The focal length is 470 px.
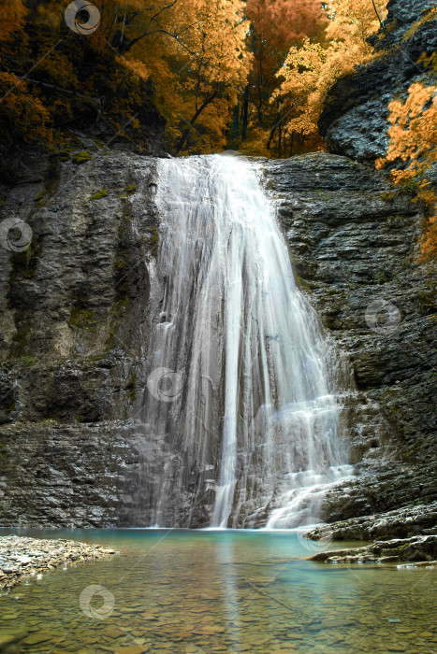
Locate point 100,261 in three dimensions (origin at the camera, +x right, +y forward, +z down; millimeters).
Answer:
(-2916, 11719, -1632)

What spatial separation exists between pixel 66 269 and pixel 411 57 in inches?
481

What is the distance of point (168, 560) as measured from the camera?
3.92 m

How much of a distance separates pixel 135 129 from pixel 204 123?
17.5ft

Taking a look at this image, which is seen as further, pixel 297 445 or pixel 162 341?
pixel 162 341

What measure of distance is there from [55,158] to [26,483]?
9.76 m

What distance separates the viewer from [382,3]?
18.5 metres

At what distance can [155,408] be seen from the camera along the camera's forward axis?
8.92m

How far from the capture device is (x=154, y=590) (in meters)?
2.78

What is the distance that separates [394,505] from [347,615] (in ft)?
14.1

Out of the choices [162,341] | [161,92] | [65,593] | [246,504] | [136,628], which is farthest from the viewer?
[161,92]

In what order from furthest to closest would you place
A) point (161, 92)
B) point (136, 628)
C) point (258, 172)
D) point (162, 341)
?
point (161, 92) > point (258, 172) > point (162, 341) > point (136, 628)

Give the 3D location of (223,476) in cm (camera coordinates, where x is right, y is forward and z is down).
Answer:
(8, 787, 249)

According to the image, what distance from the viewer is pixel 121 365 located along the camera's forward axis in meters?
9.66

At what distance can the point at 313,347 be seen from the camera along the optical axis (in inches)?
383

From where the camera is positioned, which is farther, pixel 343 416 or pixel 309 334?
pixel 309 334

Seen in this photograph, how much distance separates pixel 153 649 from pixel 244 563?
1963mm

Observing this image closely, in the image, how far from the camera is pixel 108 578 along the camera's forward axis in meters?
3.09

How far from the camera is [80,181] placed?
13.2 meters

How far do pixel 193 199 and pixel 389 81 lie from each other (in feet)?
26.8

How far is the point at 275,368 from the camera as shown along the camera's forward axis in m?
9.33

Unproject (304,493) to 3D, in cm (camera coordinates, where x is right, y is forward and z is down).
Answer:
(126, 695, 245)

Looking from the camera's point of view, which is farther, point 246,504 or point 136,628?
point 246,504
